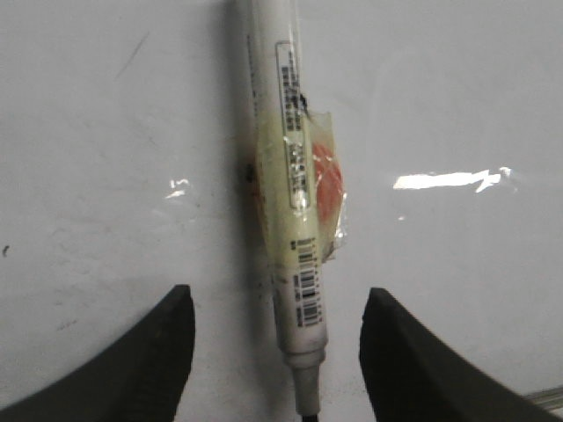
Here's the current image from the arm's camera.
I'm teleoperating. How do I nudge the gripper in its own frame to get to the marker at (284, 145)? right 0.1 inches; up 1.7 inches; forward 0.7 inches
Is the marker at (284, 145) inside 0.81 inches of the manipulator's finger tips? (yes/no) no
